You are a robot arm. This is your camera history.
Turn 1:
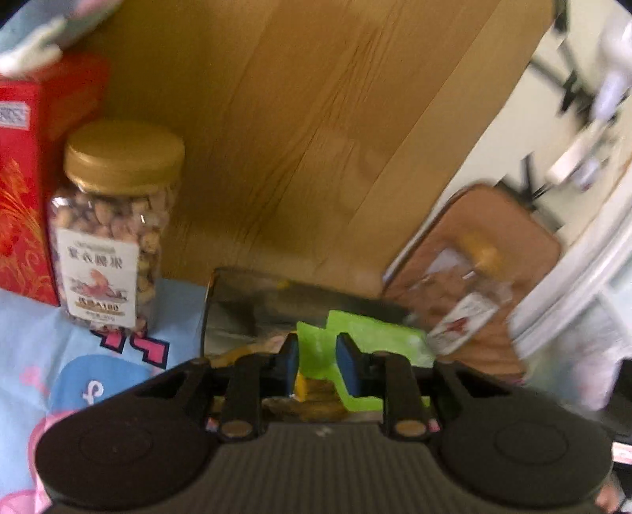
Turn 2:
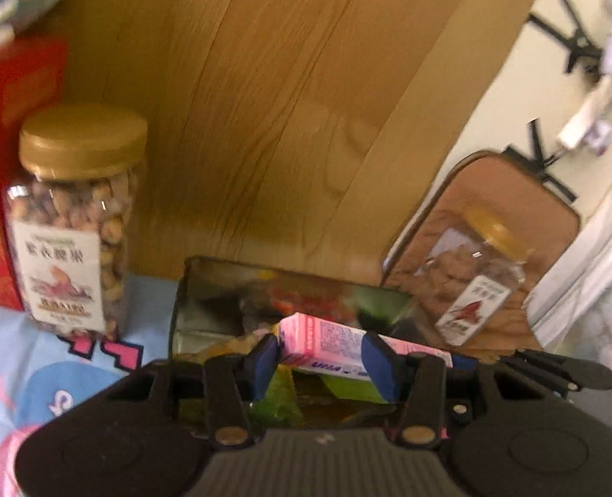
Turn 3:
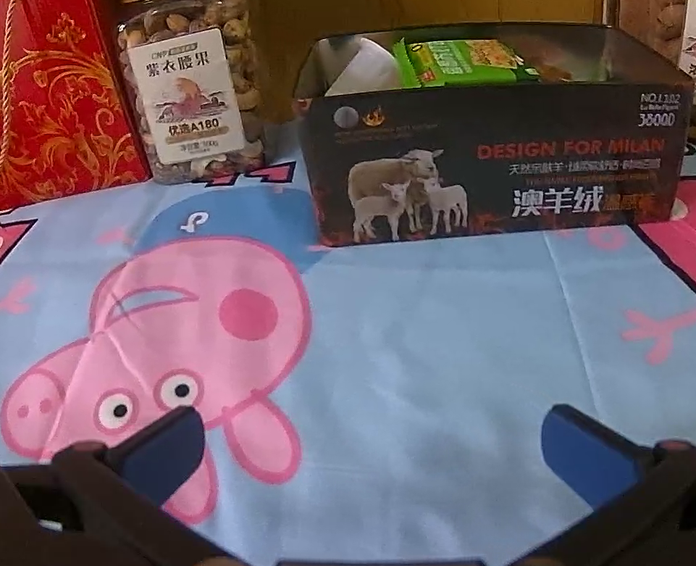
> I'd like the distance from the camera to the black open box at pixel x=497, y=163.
249 mm
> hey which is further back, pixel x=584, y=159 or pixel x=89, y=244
pixel x=89, y=244
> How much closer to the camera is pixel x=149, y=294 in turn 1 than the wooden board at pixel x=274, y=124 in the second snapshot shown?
76 mm
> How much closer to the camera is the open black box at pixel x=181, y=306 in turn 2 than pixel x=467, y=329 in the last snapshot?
58 mm
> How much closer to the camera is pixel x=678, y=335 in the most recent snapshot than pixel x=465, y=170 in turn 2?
113 mm
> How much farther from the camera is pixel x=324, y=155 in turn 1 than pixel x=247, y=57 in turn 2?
59 mm
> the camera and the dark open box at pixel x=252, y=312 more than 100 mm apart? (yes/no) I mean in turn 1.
yes
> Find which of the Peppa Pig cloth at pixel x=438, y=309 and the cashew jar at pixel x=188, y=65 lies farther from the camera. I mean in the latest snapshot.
the cashew jar
